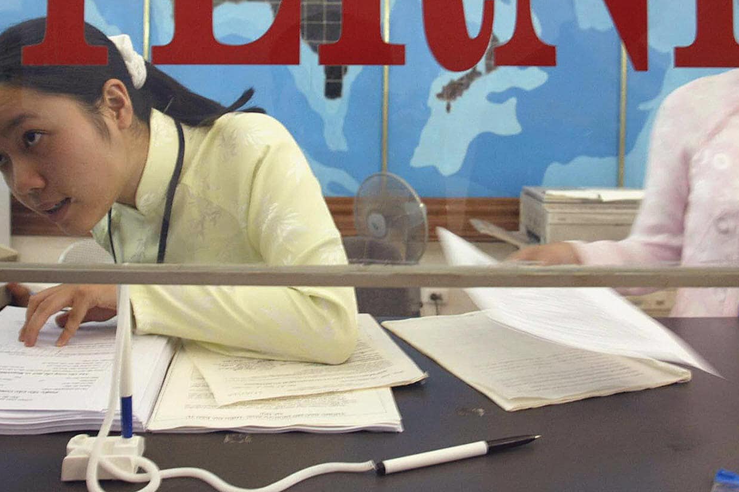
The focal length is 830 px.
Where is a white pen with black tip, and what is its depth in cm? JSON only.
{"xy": [450, 454], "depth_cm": 60.5}
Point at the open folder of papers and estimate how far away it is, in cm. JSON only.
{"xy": [159, 381], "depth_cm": 72.3}
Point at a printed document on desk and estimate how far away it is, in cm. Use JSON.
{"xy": [22, 379], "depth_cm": 69.5}
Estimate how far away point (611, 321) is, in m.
0.724
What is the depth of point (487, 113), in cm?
70.0
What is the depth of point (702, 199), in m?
0.728
